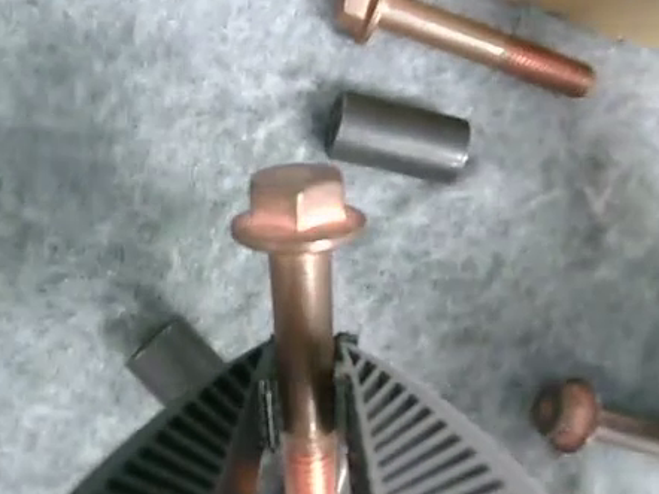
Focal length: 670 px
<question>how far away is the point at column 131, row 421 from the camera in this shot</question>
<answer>171 mm</answer>
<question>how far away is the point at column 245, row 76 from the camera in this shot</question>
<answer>180 mm</answer>
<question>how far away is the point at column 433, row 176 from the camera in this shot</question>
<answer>178 mm</answer>
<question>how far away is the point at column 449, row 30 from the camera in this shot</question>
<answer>181 mm</answer>
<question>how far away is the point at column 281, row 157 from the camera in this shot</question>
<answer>181 mm</answer>
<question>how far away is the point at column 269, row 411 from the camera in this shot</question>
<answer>116 mm</answer>
